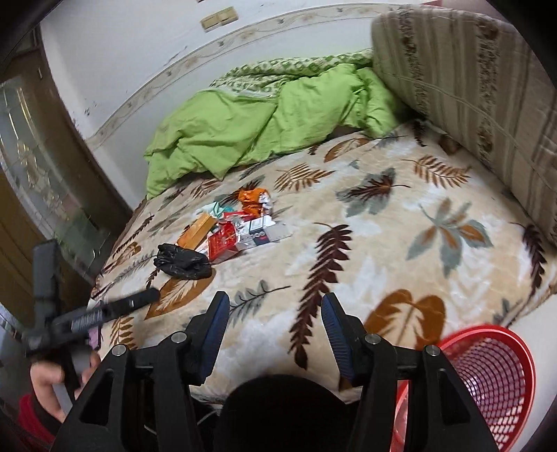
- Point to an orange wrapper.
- x=252, y=200
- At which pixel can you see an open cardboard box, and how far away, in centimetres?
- I can't tell, because I don't see any open cardboard box.
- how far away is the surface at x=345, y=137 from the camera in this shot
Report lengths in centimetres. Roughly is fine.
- 64 cm.
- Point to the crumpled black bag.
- x=182, y=261
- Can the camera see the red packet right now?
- Yes.
